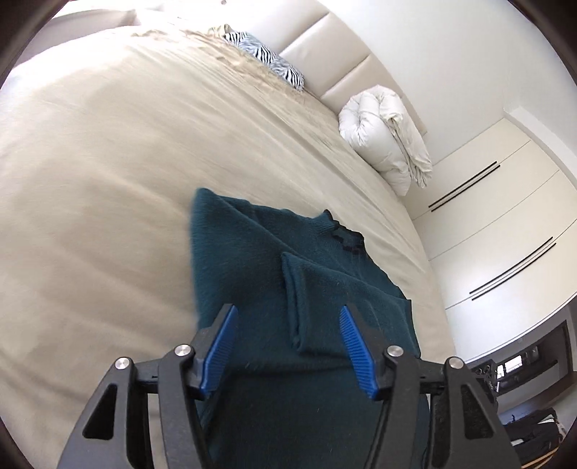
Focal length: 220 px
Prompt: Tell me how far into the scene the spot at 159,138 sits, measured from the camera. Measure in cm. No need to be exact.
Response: About 20 cm from the camera.

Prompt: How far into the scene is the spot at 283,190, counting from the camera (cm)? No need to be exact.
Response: I'd say 34 cm.

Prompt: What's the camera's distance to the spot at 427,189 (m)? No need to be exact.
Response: The depth is 2.00 m.

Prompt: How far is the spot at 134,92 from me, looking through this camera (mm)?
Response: I'd estimate 195 mm.

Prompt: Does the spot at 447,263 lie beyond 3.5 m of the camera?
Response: no

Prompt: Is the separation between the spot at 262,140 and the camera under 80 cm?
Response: yes

